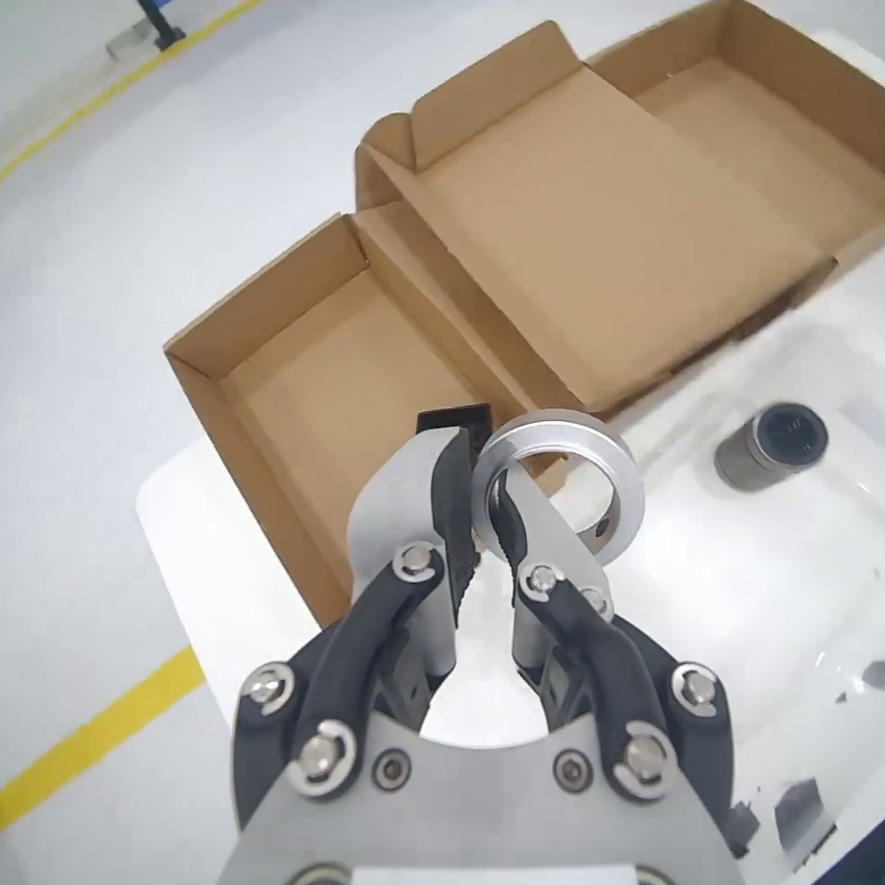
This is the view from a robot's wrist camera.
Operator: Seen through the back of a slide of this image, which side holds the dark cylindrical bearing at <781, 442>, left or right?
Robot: left
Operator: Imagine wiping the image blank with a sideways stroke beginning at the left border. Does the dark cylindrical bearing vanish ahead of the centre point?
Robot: no
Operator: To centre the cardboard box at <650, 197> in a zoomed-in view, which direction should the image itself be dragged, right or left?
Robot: left
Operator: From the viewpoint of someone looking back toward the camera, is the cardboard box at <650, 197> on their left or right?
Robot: left
